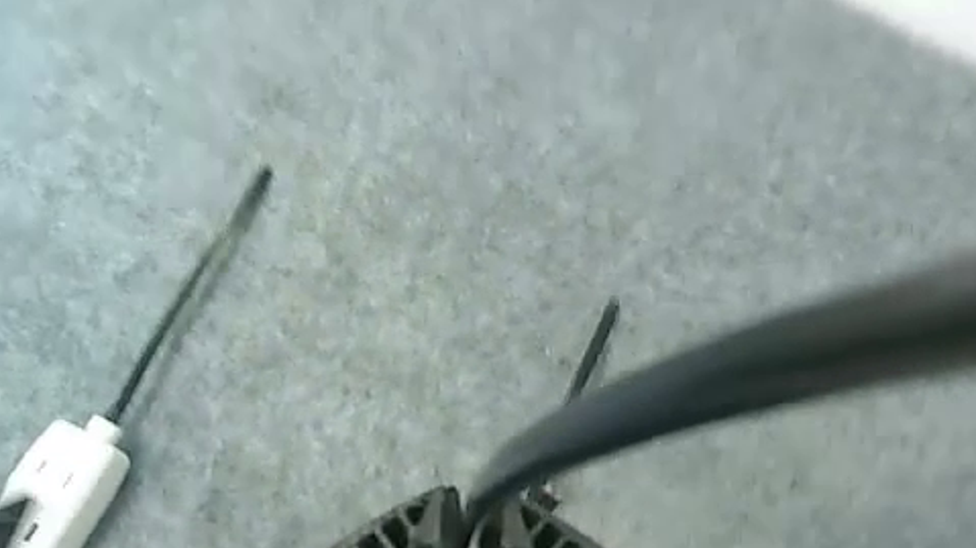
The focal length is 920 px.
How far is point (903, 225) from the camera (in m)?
0.381
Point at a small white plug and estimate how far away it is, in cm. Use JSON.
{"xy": [70, 471], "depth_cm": 33.6}
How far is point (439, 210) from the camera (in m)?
0.392
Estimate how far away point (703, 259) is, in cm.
37.9
